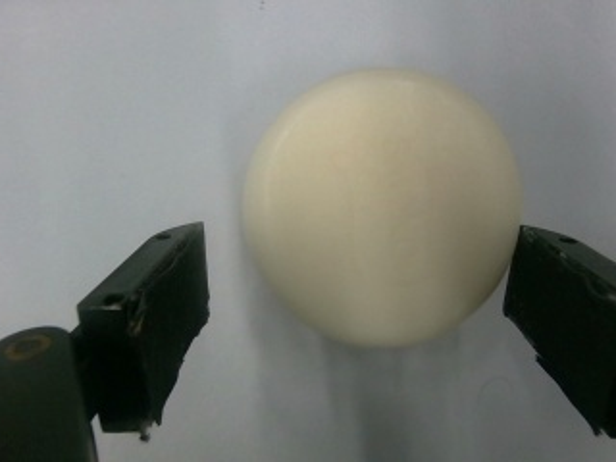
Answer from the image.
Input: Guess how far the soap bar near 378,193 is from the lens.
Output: That's 90 mm.
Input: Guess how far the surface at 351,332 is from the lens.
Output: That's 96 mm.
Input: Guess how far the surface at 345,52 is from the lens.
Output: That's 124 mm.
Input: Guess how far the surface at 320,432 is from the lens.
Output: That's 134 mm.
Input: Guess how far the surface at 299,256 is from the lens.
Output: That's 94 mm.
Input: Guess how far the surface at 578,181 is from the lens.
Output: That's 126 mm.
